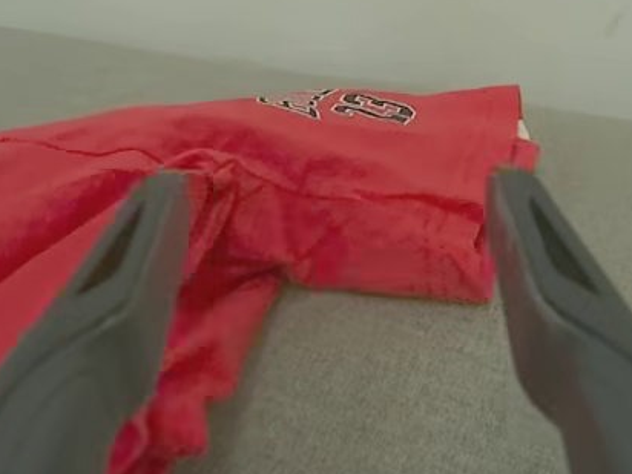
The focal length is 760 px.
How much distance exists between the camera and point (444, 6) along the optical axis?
51.1 cm

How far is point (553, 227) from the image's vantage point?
0.095m

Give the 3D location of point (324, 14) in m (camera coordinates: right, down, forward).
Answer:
(0.007, -0.168, 0.554)

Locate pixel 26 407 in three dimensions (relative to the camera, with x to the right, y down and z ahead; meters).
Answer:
(-0.028, 0.016, 0.076)

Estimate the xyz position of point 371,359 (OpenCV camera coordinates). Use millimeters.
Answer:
(17, 37, 231)

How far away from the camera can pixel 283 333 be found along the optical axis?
244 mm

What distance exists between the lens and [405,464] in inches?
7.95

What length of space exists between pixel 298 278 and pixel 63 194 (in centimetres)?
8.2

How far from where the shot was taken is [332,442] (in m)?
0.210

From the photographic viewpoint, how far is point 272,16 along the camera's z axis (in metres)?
0.572

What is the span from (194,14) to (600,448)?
58.1 cm

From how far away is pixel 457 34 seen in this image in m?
0.518

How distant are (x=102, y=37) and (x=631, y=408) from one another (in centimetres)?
65.1

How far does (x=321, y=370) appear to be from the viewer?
9.08 inches

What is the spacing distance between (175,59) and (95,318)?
38.8 cm

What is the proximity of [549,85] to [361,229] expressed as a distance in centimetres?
31.8

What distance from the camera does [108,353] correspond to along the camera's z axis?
0.087 meters
